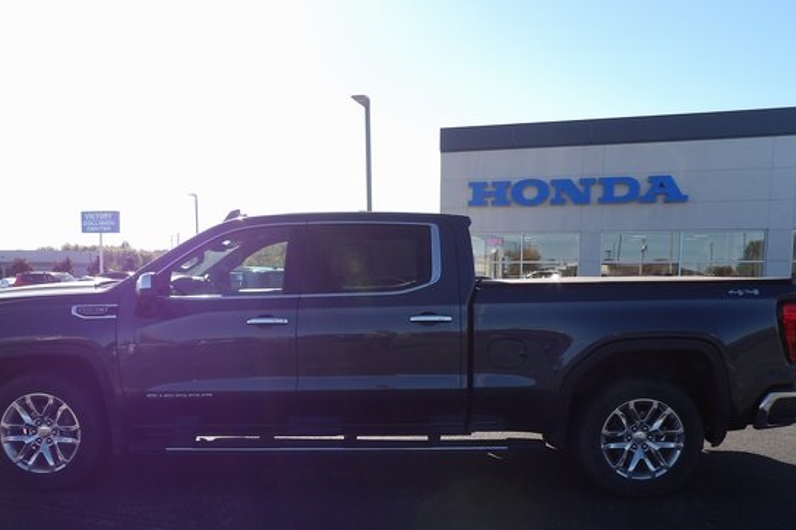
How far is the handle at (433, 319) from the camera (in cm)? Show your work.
Edges: (409, 318), (452, 318)
Real size ≈ 28.0 cm
Size in the image = 452 − 409 = 43 px
Focal length ≈ 650 px
Depth = focal length × real size ÷ size in the image = 650 × 28.0 ÷ 43 = 423.3 cm
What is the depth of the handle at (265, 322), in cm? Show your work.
Edges: (246, 321), (289, 321)
Real size ≈ 27.8 cm
Size in the image = 289 − 246 = 43 px
Depth = focal length × real size ÷ size in the image = 650 × 27.8 ÷ 43 = 420.2 cm
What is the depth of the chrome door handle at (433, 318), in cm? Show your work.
Edges: (409, 318), (452, 318)
Real size ≈ 28.0 cm
Size in the image = 452 − 409 = 43 px
Depth = focal length × real size ÷ size in the image = 650 × 28.0 ÷ 43 = 423.3 cm
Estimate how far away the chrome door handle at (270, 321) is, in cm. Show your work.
Edges: (245, 321), (289, 321)
Real size ≈ 27.9 cm
Size in the image = 289 − 245 = 44 px
Depth = focal length × real size ÷ size in the image = 650 × 27.9 ÷ 44 = 412.2 cm
